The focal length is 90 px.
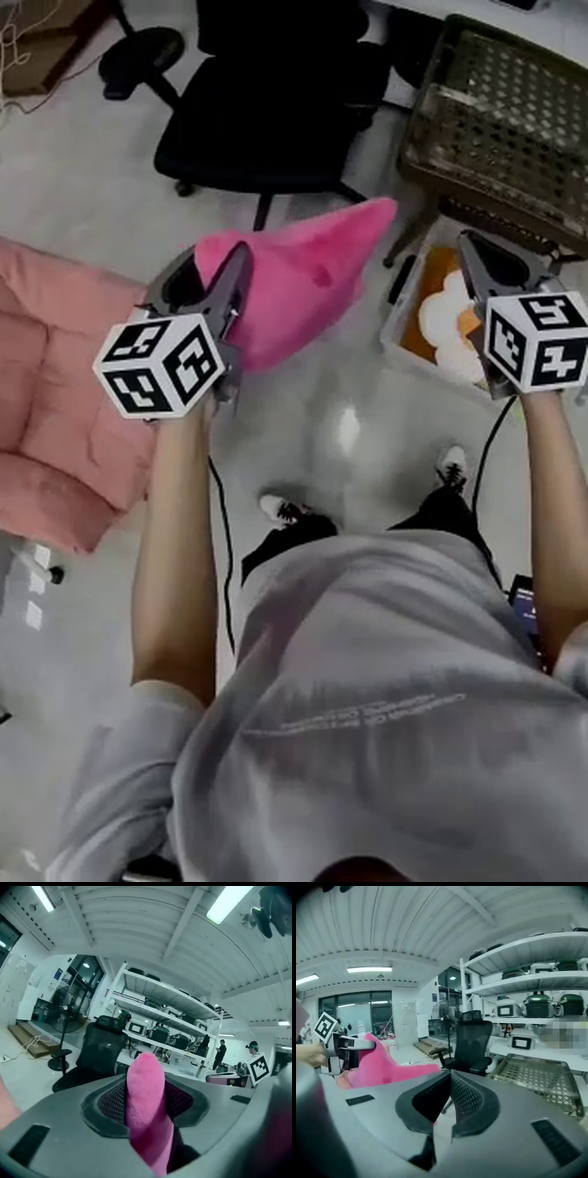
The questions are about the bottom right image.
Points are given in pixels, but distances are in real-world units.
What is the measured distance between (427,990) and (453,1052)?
340.9 cm

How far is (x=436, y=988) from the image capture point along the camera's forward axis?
4489 mm

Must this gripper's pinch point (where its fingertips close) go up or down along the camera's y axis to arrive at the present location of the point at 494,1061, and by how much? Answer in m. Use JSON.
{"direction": "down", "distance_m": 0.394}

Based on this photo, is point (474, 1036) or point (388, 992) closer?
point (474, 1036)

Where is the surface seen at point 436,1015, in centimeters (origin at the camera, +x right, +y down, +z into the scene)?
(-32.4, -86.2, 455.2)

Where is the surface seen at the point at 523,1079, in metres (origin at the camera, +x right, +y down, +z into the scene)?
(0.537, 0.326, 0.395)

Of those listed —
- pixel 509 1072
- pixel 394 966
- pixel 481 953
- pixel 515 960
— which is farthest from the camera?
pixel 394 966

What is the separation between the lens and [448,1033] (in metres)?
1.88

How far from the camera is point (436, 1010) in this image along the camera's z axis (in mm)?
4511

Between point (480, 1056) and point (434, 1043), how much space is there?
7.468ft

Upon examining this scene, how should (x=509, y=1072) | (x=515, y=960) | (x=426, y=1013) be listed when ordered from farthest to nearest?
(x=426, y=1013)
(x=515, y=960)
(x=509, y=1072)

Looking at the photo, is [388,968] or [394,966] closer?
[388,968]

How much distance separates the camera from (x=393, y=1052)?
2902 millimetres

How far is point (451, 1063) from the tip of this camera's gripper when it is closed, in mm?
1094

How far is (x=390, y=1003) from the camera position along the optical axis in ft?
11.73

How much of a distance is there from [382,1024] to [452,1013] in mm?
3497

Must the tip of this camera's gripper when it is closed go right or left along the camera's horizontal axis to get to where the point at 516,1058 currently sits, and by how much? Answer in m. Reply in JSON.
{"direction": "right", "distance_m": 0.697}

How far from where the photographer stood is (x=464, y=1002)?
118.6 centimetres

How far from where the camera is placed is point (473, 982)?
6.19 meters

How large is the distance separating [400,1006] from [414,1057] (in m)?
2.09

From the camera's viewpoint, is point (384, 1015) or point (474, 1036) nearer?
point (474, 1036)

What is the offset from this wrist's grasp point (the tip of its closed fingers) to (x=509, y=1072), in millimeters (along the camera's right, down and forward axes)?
(499, 261, 401)

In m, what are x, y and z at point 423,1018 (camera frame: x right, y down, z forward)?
(-0.826, -0.616, 3.796)

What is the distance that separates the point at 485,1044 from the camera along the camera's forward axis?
0.87 meters

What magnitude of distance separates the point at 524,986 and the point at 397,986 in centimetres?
423.6

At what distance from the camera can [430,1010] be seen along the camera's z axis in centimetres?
439.5

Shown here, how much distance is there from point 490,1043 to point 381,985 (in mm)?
4255
